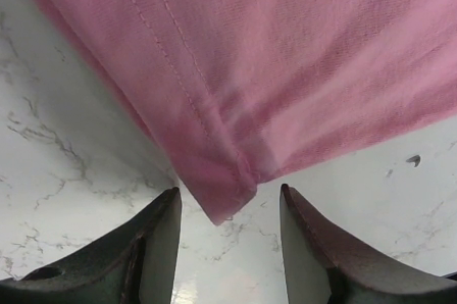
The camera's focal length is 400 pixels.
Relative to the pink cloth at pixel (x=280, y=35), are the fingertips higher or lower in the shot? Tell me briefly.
In the shot, the fingertips appear lower than the pink cloth at pixel (x=280, y=35).
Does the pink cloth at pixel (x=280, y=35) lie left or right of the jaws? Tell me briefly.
Right, as far as I can tell.
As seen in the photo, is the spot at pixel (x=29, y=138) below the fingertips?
No.
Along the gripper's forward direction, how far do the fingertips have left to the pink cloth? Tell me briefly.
About 0.9 cm, forward only.
